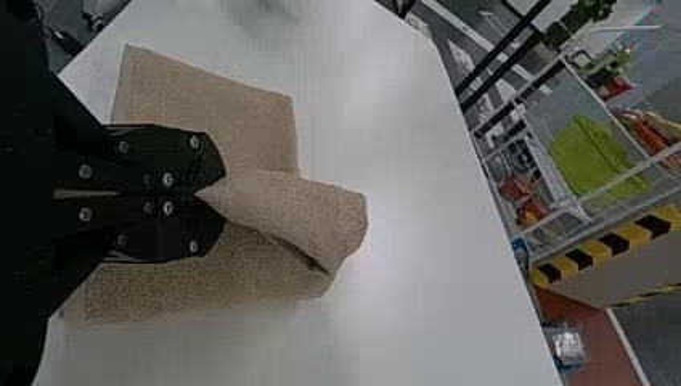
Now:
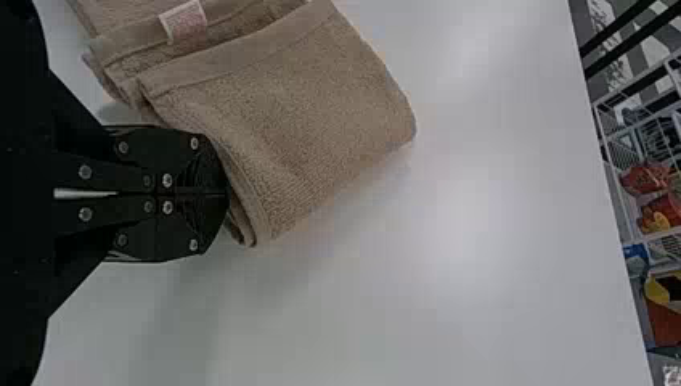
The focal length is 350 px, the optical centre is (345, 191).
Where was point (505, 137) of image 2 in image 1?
[419, 159]
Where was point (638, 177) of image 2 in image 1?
[510, 187]
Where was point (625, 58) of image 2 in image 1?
[487, 96]
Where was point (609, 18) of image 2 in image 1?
[470, 66]
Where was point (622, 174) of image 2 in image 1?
[499, 186]
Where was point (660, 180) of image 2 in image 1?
[525, 188]
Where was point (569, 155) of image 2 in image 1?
[461, 168]
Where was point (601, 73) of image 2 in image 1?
[472, 108]
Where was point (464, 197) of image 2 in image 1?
[403, 200]
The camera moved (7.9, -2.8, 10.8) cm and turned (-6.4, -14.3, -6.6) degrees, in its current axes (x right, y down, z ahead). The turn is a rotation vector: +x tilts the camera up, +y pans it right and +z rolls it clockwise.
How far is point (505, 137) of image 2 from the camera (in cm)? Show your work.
In image 1: (419, 159)
Lens distortion: small
With the camera's turn undone = (419, 159) rotated by (6.4, 14.3, 6.6) degrees = (526, 129)
Shift in x = 526 − 505 = 21 px
Pixels from centre = 526 − 345 = 181 px
Depth = (focal length × move right − pixels from centre × move ahead) ÷ shift = (350 × 7.9 − 181 × 10.8) ÷ 21 = (2765 − 1954.8) ÷ 21 = 810.2 ÷ 21 = 38.6 cm
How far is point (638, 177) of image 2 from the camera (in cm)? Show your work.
In image 1: (510, 187)
Lens distortion: small
With the camera's turn undone = (510, 187) rotated by (6.4, 14.3, 6.6) degrees = (637, 172)
Shift in y = 172 − 177 = -5 px, too small to triangulate
Depth by eye ≈ 128.2 cm
